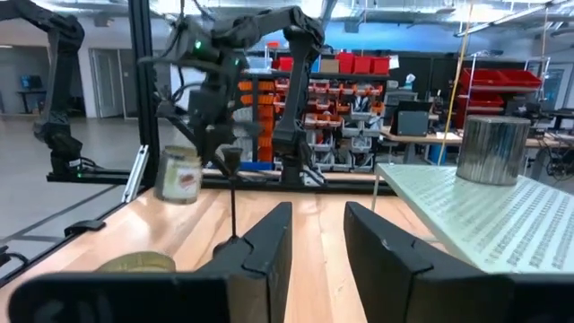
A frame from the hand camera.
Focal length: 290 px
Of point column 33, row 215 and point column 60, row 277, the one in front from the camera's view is point column 60, row 277.
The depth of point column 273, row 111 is 2.62 meters.
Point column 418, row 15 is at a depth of 4.12 meters.
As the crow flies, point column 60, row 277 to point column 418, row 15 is 4.95 meters.
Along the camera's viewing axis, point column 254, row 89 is 2.63 meters out.
